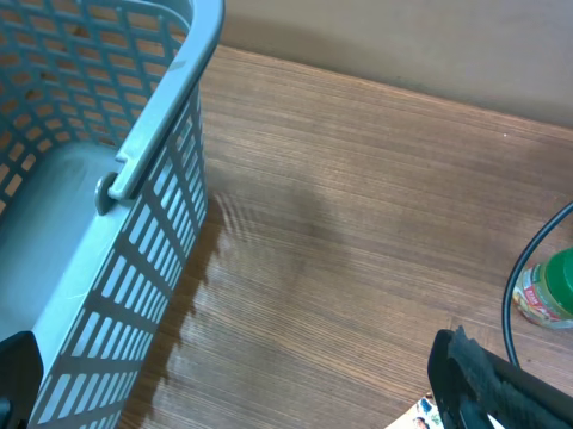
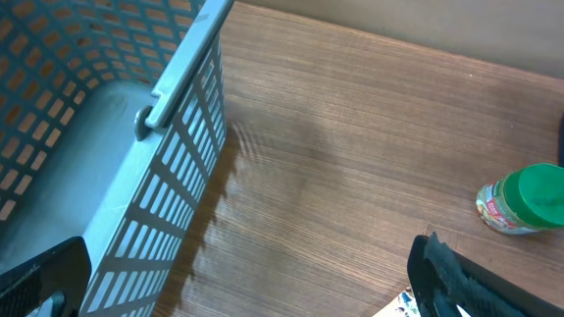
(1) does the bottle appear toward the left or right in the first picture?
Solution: Right
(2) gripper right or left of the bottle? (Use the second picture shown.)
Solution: Left
